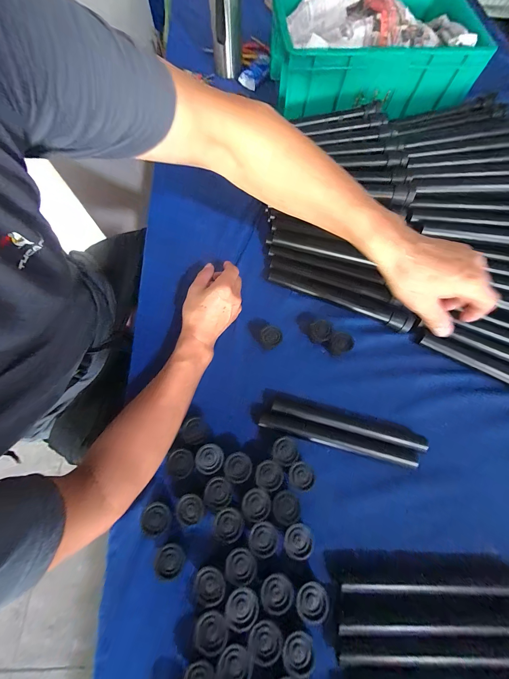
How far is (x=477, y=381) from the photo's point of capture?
1.294 feet

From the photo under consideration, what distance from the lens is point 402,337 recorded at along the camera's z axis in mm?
416

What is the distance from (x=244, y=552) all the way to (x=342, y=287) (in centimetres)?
40.5

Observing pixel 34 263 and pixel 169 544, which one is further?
pixel 169 544

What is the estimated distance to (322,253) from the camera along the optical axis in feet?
1.41

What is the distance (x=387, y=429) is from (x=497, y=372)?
0.20m

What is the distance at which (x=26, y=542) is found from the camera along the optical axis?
0.20 meters

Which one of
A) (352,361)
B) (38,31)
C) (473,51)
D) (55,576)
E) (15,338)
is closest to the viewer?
(38,31)

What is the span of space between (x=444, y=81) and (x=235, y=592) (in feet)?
3.04

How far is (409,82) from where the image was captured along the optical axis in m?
0.50

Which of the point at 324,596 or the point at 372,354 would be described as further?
the point at 372,354

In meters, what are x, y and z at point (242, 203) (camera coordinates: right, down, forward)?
(-0.024, -0.272, 0.497)

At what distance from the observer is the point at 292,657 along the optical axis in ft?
0.86

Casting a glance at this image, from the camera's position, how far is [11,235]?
203 mm

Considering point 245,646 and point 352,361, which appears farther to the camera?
point 352,361

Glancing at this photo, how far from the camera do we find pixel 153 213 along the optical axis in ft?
1.63

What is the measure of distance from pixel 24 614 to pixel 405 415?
1.38m

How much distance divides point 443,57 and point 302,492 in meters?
0.79

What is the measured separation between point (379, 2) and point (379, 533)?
38.21 inches

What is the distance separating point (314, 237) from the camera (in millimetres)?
435

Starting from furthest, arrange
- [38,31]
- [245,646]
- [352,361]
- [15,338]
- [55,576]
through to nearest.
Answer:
[55,576]
[352,361]
[245,646]
[15,338]
[38,31]

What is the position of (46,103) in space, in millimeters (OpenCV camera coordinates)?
(-154, -175, 184)

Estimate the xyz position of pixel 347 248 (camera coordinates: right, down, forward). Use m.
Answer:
(0.159, -0.156, 0.426)
